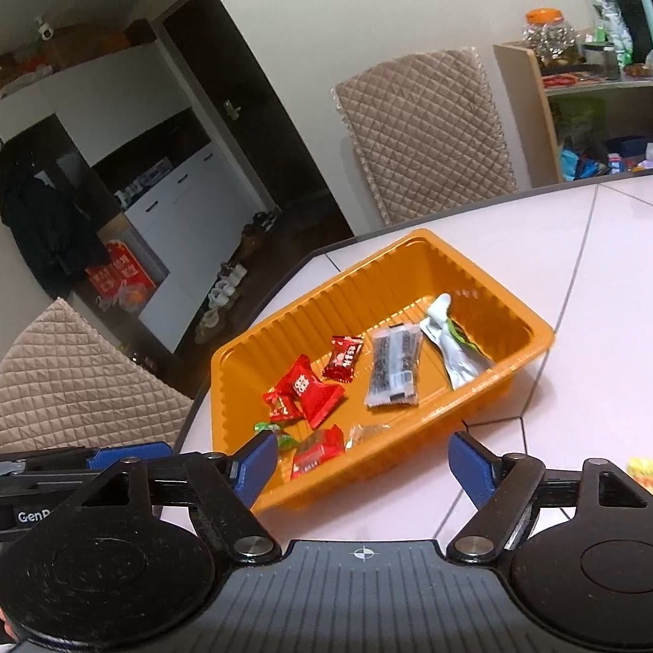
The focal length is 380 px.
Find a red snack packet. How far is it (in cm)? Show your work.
Position in the image: (318, 398)
Endpoints: (287, 372), (331, 411)
Span in the image = sqrt((331 - 287)^2 + (411 - 372)^2) = 59 px
Actual span ≈ 5.8 cm
Depth = focal length * actual span / span in the image = 380 * 5.8 / 59 = 37.4 cm
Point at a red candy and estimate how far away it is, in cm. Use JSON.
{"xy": [323, 445], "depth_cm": 28.5}
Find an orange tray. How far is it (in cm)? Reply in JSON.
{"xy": [393, 287], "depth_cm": 39.5}
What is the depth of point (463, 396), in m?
0.231
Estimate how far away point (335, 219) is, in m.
2.444
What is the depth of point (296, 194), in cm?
296.4
